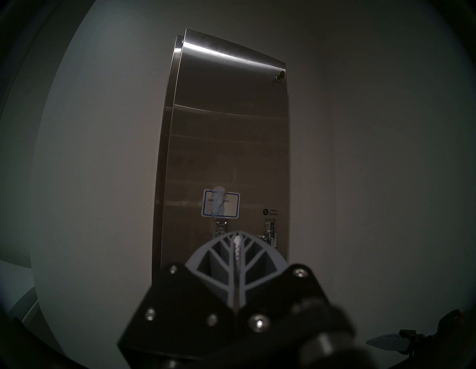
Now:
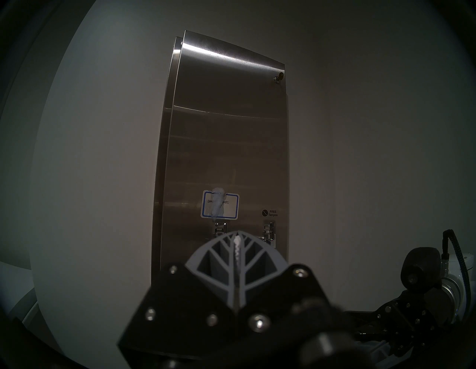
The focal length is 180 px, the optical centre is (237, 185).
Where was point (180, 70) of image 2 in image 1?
[180, 69]
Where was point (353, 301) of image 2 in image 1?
[353, 301]
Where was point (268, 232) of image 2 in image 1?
[269, 231]
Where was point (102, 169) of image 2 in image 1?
[103, 168]
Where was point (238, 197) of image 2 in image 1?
[238, 196]
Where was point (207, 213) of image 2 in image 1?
[208, 212]
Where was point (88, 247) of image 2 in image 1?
[88, 246]
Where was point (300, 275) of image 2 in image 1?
on the gripper
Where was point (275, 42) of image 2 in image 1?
[276, 41]
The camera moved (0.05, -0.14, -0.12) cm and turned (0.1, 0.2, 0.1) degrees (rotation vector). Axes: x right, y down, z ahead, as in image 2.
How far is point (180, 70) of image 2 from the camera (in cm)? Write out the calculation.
In image 1: (180, 69)
Lens distortion: too large to triangulate
Depth by eye: about 39.1 cm
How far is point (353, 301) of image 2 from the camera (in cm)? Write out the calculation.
In image 1: (353, 301)
Lens distortion: too large to triangulate
Depth by eye: about 55.1 cm
